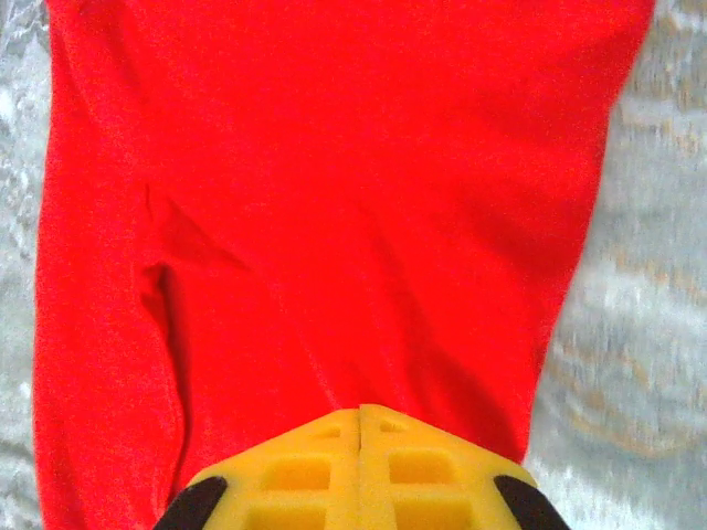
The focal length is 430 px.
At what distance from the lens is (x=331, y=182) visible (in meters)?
0.165

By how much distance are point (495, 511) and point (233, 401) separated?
6.11 inches

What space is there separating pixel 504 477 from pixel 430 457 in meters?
0.013

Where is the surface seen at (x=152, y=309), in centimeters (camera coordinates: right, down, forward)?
(-9.5, 2.1, 20.3)

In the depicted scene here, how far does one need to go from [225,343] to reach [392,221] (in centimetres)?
9.3

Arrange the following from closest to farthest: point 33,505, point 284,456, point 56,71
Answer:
point 284,456
point 56,71
point 33,505

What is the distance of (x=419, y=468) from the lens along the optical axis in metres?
0.072

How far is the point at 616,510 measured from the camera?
13.4 centimetres

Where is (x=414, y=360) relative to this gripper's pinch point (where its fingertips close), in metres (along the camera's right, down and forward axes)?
(0.020, -0.002, 0.060)

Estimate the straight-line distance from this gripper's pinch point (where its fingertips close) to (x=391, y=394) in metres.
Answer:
0.066

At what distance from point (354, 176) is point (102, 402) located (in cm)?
17.7

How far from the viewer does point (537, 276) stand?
13.8cm

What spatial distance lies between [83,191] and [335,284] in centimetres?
15.0

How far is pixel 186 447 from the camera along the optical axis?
0.658 feet

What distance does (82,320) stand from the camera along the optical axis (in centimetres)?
22.4

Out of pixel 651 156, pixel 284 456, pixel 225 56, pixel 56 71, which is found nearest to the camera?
pixel 284 456

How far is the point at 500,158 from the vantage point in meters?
0.140

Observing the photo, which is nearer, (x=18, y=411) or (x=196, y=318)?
(x=196, y=318)

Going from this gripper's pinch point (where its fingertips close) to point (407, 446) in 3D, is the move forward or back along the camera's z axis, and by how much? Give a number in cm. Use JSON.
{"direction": "back", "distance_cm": 2.1}

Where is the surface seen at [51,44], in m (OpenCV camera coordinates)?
(-0.157, -0.114, 0.221)

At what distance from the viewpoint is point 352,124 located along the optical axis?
160 mm

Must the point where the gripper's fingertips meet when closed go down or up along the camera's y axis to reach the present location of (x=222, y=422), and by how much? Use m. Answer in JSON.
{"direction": "down", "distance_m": 0.035}

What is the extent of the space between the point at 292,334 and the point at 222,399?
1.92 inches

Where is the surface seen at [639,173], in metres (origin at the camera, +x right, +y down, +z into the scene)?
(0.085, -0.027, 0.127)

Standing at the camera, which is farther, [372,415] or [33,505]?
[33,505]

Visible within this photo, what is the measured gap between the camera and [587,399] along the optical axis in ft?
0.447

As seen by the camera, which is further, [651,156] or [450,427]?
[450,427]
